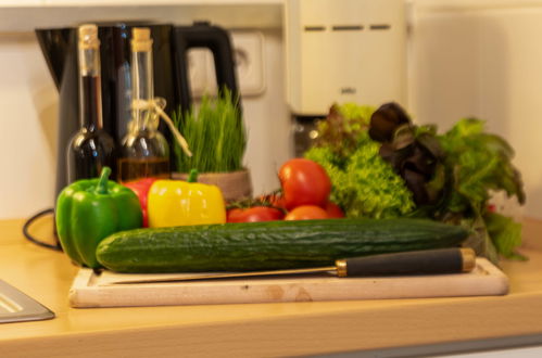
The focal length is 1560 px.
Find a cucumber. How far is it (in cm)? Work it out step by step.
Pixel: (266, 244)
Edge pixels: (97, 254), (465, 231)
Size in pixels = sqrt((465 - 97)**2 + (254 - 231)**2) = 369 px
Physical size ~ 33.6 cm
Depth = focal length * physical size / size in pixels = 1560 * 33.6 / 369 = 142.0 cm
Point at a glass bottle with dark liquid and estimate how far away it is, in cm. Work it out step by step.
Pixel: (90, 115)
Edge pixels: (89, 25), (90, 177)
Size in pixels = sqrt((90 - 89)**2 + (177 - 25)**2) = 152 px
Physical size ~ 15.6 cm
Depth = focal length * physical size / size in pixels = 1560 * 15.6 / 152 = 160.1 cm
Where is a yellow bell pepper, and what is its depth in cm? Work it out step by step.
Pixel: (185, 203)
Edge pixels: (147, 203), (224, 203)
Size in pixels = 224 - 147 = 77 px
Physical size ~ 7.5 cm
Depth = focal length * physical size / size in pixels = 1560 * 7.5 / 77 = 151.9 cm
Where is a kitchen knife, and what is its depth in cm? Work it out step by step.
Pixel: (357, 267)
Edge pixels: (116, 283), (475, 257)
Size in pixels = sqrt((475 - 116)**2 + (283 - 257)**2) = 360 px
Physical size ~ 32.2 cm
Depth = focal length * physical size / size in pixels = 1560 * 32.2 / 360 = 139.5 cm
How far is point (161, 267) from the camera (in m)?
1.43
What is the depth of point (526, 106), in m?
1.73
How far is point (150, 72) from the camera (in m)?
1.63
